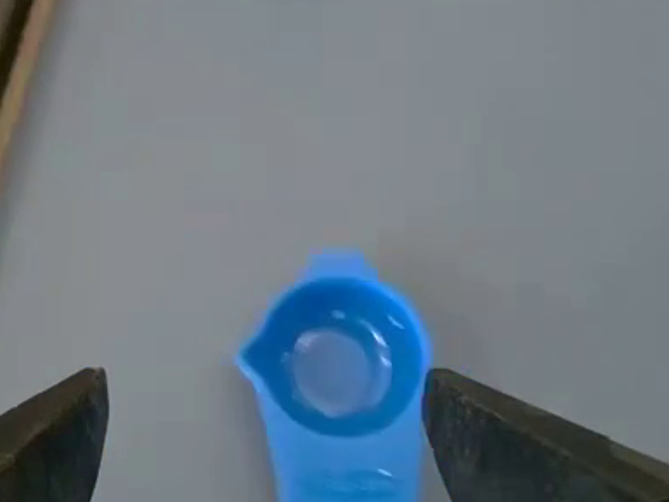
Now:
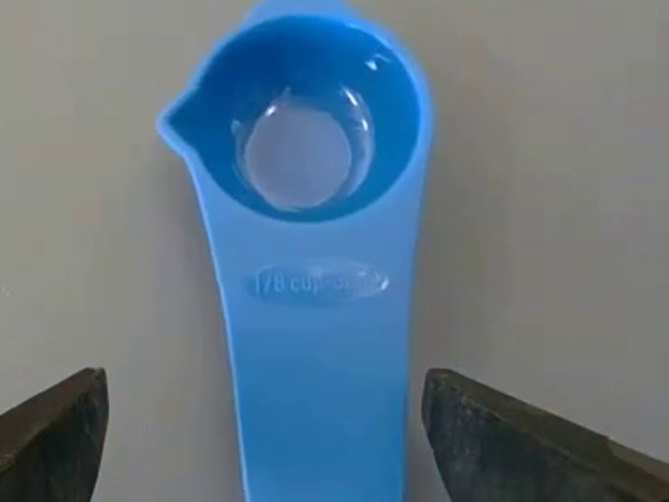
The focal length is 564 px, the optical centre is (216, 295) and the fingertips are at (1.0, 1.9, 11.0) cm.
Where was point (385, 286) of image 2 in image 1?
[401, 485]
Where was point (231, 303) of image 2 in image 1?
[287, 494]
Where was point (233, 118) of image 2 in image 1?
[285, 350]
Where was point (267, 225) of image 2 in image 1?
[315, 439]
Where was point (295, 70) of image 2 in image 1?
[332, 311]
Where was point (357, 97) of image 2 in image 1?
[378, 334]
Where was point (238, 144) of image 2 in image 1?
[289, 370]
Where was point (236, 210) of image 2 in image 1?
[293, 426]
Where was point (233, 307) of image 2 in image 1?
[288, 497]
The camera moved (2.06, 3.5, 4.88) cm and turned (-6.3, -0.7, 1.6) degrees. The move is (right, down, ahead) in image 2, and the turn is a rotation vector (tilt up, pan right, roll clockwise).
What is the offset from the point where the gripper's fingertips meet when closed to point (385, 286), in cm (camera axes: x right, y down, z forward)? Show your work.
Same point in image 1: (401, 485)
Lens distortion: small
Without the rotation = (401, 485) rotated by (6.3, 0.7, -1.6) degrees = (407, 414)
Shift in y = 414 - 286 = 128 px
Pixels from centre = 414 - 295 = 119 px
Depth = (focal length * move down - pixels from centre * move ahead) / shift = (564 * 3.5 - 119 * 4.88) / 128 = (1974 - 580.72) / 128 = 1393.28 / 128 = 10.9 cm
Right of the camera = (x - centre x) * depth / focal length = (385 - 216) * 10.9 / 564 = 3.3 cm
Down from the camera = (y - centre y) * depth / focal length = (286 - 295) * 10.9 / 564 = -0.2 cm
From the fingertips = (right, down, depth) - fingertips = (3.3, -0.2, 10.9) - (1.0, 1.9, 11.0) = (2.3, -2.1, -0.1) cm
Between the fingers? no
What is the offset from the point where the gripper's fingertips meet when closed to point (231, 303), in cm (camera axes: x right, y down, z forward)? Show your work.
Same point in image 1: (287, 494)
Lens distortion: small
Without the rotation = (287, 494) rotated by (6.3, 0.7, -1.6) degrees = (296, 425)
Shift in y = 425 - 303 = 122 px
Pixels from centre = 425 - 295 = 130 px
Depth = (focal length * move down - pixels from centre * move ahead) / shift = (564 * 3.5 - 130 * 4.88) / 122 = (1974 - 634.4) / 122 = 1339.6 / 122 = 11.0 cm
Right of the camera = (x - centre x) * depth / focal length = (231 - 216) * 11.0 / 564 = 0.3 cm
Down from the camera = (y - centre y) * depth / focal length = (303 - 295) * 11.0 / 564 = 0.2 cm
From the fingertips = (right, down, depth) - fingertips = (0.3, 0.2, 11.0) - (1.0, 1.9, 11.0) = (-0.7, -1.7, 0.0) cm
Between the fingers? maybe
